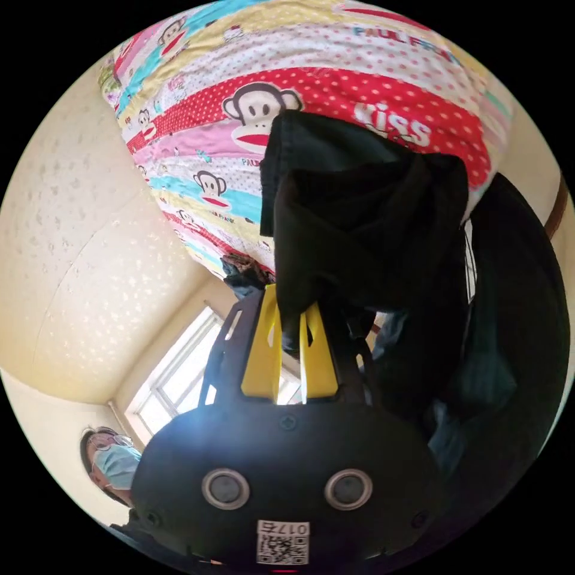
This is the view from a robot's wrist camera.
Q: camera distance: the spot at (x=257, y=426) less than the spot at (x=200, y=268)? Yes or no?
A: yes
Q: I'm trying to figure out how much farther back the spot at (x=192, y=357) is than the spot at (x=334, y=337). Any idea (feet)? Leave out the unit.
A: 5.1
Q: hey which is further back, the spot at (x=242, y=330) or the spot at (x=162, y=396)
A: spot at (x=162, y=396)
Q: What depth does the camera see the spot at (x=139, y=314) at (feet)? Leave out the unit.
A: 4.0
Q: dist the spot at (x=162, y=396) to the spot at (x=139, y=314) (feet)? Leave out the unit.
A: 3.2
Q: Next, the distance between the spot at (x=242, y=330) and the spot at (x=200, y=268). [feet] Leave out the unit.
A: 5.9
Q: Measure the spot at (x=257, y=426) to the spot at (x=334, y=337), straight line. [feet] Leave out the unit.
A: 0.2
